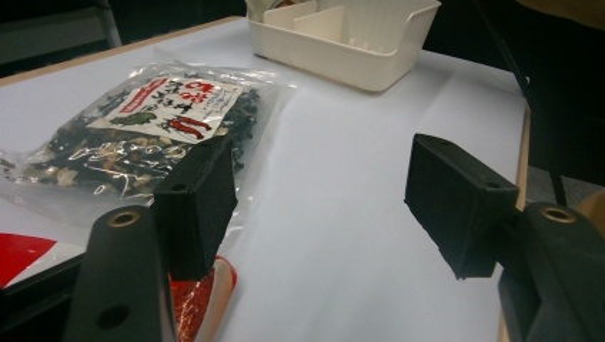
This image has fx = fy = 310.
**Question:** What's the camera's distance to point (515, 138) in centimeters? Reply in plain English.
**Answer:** The camera sees point (515, 138) at a depth of 33.3 centimetres.

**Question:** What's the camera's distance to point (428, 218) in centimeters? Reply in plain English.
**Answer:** The camera sees point (428, 218) at a depth of 9.7 centimetres.

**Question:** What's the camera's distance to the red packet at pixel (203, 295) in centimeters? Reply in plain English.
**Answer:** The camera sees the red packet at pixel (203, 295) at a depth of 15.4 centimetres.

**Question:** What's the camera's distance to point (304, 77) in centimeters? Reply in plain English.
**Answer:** The camera sees point (304, 77) at a depth of 41.1 centimetres.

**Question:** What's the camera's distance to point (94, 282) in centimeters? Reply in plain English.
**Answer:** The camera sees point (94, 282) at a depth of 5.5 centimetres.

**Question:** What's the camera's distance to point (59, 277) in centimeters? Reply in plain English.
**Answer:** The camera sees point (59, 277) at a depth of 6.4 centimetres.

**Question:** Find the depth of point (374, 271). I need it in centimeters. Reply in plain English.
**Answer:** The estimated depth of point (374, 271) from the camera is 19.5 centimetres.

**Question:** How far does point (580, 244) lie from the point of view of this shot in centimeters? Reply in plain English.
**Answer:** The depth of point (580, 244) is 6.1 centimetres.

